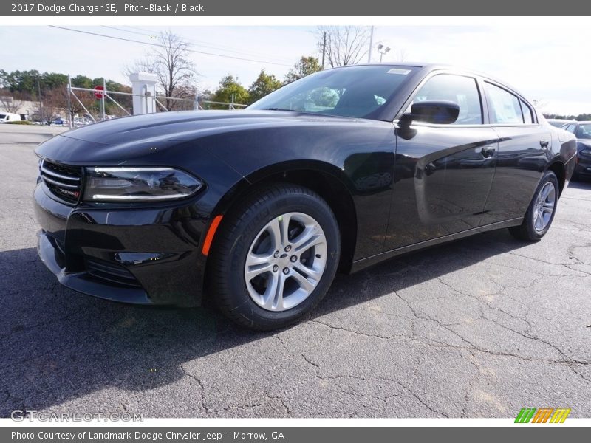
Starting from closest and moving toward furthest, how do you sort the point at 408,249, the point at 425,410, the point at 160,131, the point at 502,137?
the point at 425,410
the point at 160,131
the point at 408,249
the point at 502,137

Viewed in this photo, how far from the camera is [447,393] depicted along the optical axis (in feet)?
5.96

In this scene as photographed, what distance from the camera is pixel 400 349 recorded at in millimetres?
2137

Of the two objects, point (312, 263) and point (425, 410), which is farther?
point (312, 263)

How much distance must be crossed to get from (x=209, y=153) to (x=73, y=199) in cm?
69

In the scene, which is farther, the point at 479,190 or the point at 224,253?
the point at 479,190

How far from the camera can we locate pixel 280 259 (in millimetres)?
2141

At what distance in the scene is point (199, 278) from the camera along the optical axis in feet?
6.20

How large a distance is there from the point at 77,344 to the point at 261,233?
1033 mm

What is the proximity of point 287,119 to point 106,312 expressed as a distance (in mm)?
1484

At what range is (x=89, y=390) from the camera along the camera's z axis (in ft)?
5.46

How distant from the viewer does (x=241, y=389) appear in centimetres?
175

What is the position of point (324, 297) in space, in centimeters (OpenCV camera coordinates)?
(19, 50, 266)

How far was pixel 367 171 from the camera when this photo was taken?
7.62 ft

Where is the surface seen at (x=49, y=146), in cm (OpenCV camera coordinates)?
(-135, -41, 221)

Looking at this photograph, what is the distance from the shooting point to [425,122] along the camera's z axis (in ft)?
8.87

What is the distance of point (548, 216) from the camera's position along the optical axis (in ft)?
14.2

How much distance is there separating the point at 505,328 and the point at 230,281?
169 centimetres

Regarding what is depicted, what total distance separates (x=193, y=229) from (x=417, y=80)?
6.37 feet

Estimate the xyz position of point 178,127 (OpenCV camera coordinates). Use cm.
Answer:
(-61, -49, 209)

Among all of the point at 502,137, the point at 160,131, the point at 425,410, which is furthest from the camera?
the point at 502,137

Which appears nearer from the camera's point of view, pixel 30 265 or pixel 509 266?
pixel 30 265

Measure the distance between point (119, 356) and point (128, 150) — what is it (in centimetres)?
96
